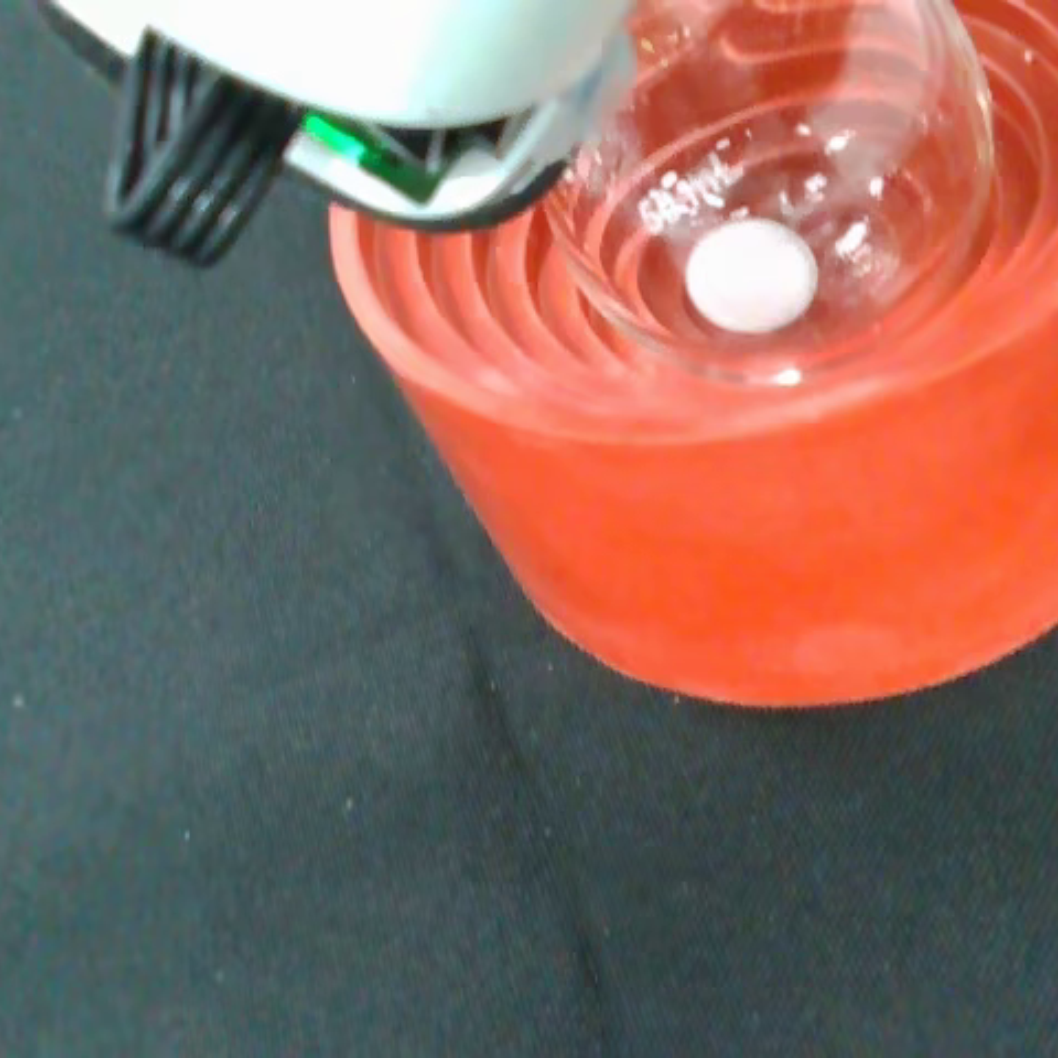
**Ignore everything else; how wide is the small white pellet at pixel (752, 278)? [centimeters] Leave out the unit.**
1.4

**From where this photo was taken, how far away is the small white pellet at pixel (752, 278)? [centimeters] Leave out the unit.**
14.4

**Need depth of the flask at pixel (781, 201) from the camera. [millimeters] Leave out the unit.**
146

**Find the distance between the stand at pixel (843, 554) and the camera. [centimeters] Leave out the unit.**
13.2

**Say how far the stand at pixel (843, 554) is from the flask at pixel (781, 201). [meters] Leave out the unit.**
0.040

